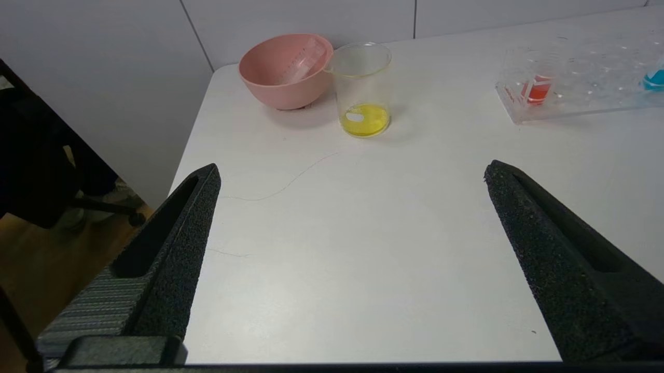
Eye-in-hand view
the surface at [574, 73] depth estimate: 48.3 centimeters
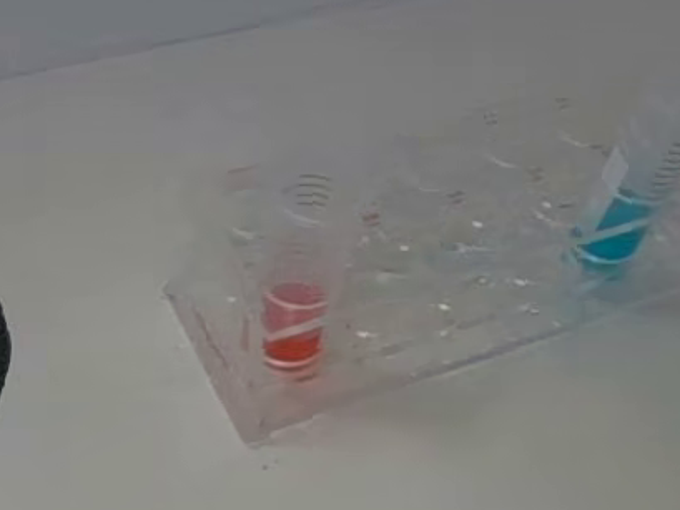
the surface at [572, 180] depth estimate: 53.8 centimeters
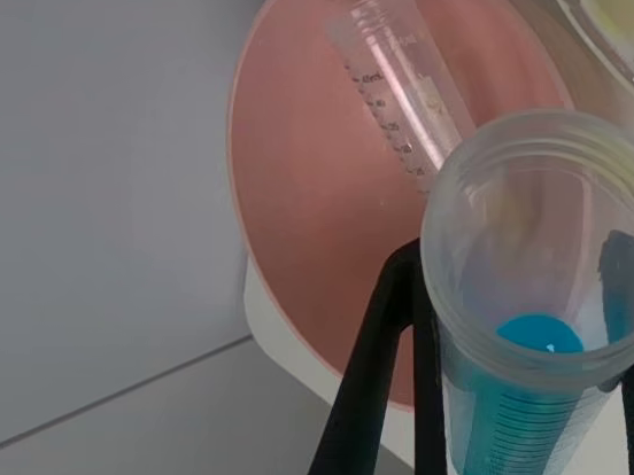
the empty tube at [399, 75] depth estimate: 23.9 centimeters
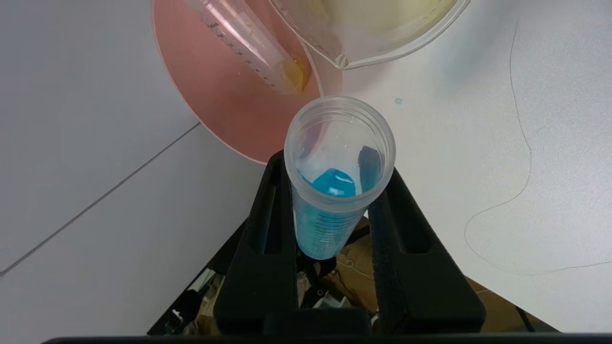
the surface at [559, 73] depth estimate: 17.3 centimeters
